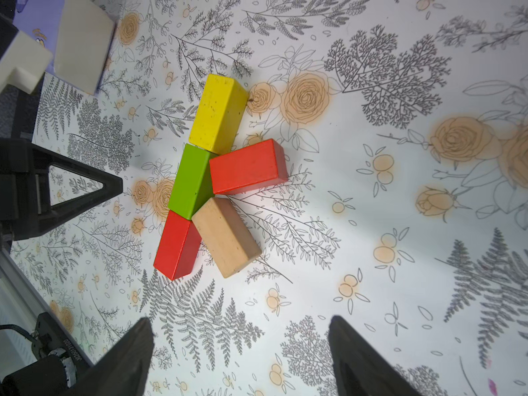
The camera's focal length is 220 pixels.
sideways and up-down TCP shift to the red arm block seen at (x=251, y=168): right: 1cm / up: 3cm
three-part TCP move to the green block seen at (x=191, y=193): left: 4cm / up: 0cm / forward: 12cm
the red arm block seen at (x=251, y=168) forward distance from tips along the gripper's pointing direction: 11cm
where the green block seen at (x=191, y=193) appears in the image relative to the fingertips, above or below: above
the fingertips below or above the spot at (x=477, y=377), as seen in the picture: above
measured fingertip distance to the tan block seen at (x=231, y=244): 9cm
